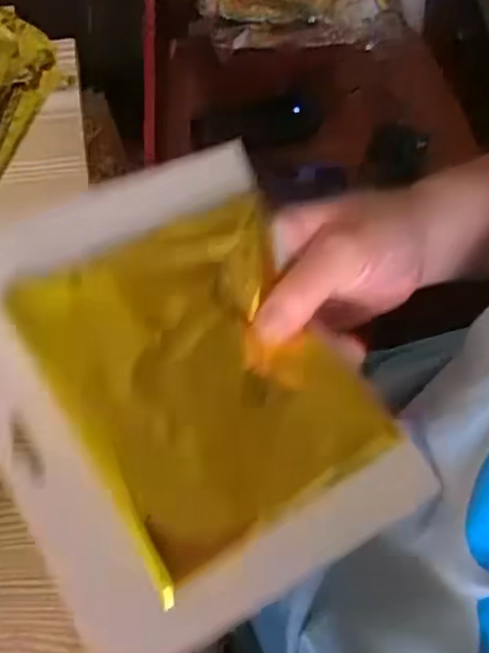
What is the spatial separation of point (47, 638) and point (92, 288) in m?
0.17

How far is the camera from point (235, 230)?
30.6 cm

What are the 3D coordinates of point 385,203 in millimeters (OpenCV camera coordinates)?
(67, -58, 324)

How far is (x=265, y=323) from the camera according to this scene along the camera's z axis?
29.3 centimetres

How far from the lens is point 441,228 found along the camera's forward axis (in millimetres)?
328

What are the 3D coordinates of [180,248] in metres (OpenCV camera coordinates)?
(-0.032, -0.035, 0.289)

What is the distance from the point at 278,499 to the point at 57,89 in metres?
0.34

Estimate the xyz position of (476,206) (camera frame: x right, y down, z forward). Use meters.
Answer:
(0.114, -0.058, 0.336)

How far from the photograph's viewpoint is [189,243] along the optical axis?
293 mm

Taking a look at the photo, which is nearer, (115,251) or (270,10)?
(115,251)

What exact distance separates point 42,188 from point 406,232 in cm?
23.0

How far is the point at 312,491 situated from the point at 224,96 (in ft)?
2.36

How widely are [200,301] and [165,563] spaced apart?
0.388ft

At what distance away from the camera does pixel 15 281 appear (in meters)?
0.25

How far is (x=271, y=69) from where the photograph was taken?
86.9 centimetres

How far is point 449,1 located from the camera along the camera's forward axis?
180.6cm

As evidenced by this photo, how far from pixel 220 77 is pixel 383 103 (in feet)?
0.82

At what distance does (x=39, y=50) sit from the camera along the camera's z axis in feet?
1.49

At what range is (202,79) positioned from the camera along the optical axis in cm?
84.4
